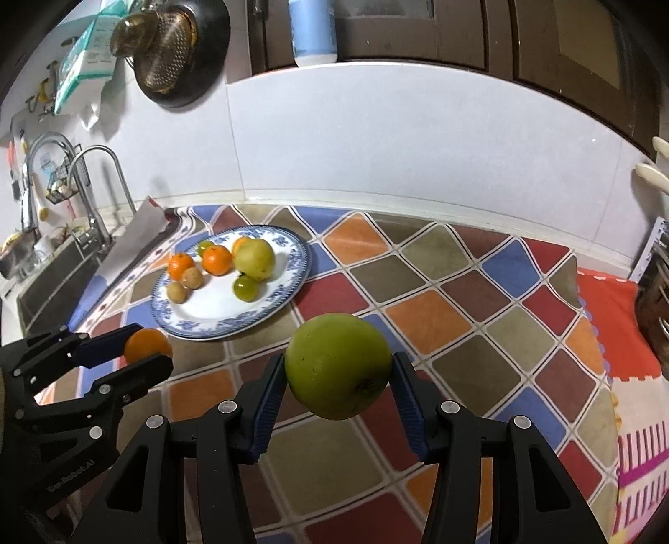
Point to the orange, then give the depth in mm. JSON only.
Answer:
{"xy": [146, 342], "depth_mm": 119}

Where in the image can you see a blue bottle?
(314, 33)

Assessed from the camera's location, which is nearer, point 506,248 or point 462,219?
point 506,248

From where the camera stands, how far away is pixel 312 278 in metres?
0.304

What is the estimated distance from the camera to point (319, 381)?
0.097 metres

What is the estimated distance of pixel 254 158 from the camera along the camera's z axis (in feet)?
1.138

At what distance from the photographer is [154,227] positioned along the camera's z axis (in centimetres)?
41.5

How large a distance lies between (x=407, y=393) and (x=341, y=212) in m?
0.289

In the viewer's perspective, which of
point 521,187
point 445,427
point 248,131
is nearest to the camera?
point 445,427

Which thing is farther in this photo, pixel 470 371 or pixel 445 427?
pixel 470 371

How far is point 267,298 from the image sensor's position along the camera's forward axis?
26.8 cm

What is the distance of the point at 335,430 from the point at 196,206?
43.3 cm

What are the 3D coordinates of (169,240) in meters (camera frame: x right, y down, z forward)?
(-0.321, -0.090, 0.409)

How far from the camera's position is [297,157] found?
0.332m

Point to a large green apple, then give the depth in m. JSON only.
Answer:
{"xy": [338, 370], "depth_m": 0.097}

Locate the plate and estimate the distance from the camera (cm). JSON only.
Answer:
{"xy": [289, 288], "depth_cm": 27.2}

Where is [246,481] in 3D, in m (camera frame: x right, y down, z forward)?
(-0.067, 0.140, 0.140)

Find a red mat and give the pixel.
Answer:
[615, 330]

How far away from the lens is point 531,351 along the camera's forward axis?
203 mm

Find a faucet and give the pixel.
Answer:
(85, 192)

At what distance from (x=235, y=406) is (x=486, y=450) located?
0.085m

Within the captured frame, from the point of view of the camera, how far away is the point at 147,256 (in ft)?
1.230

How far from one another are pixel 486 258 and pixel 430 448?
0.299 metres
